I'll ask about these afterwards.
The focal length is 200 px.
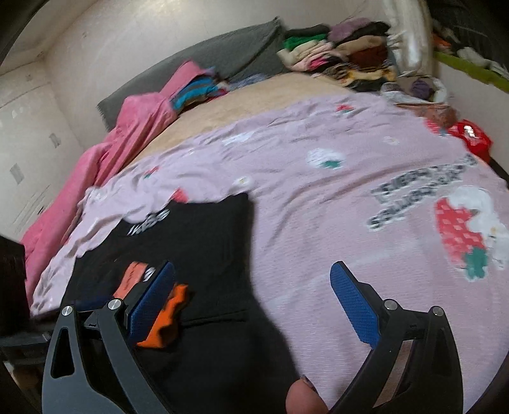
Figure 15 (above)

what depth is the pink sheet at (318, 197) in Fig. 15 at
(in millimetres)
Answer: I'd estimate 244 mm.
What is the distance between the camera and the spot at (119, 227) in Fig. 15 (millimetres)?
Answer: Close to 324 mm.
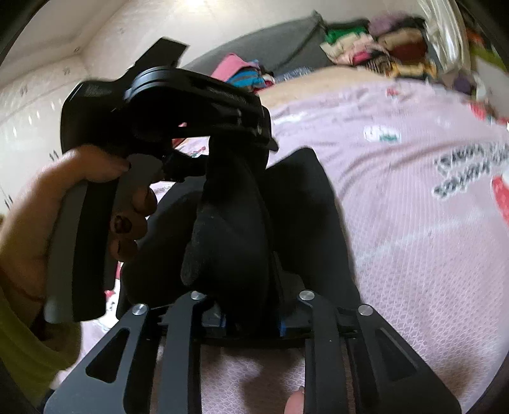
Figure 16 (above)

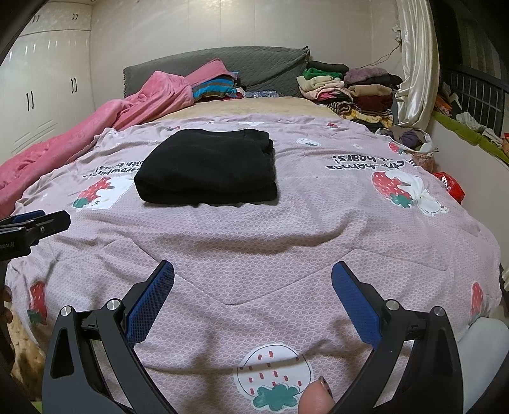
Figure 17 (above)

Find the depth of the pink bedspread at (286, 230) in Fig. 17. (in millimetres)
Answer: The depth is 200 mm.
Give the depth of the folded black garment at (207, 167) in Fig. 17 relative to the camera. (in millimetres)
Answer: Estimated at 243 mm.
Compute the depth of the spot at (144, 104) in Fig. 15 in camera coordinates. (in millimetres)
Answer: That's 1116 mm.
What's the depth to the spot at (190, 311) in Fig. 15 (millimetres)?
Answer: It's roughly 175 mm from the lens.
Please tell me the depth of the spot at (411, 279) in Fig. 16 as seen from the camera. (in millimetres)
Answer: Depth: 95 mm.
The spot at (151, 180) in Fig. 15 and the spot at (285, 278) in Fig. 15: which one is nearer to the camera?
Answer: the spot at (285, 278) in Fig. 15
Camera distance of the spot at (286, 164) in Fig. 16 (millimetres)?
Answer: Around 244 mm.
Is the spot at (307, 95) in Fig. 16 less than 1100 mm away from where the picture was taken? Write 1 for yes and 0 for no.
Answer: 1
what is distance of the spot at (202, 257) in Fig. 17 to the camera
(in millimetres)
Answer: The camera is 180 mm from the spot at (202, 257) in Fig. 17.
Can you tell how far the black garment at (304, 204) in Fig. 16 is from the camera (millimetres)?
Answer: Roughly 183 mm from the viewpoint.
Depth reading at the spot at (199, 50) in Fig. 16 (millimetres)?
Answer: That's 1572 mm.
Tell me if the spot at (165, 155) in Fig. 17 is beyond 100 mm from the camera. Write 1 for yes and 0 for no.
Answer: 1
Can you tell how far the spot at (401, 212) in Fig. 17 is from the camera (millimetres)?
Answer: Approximately 228 mm.
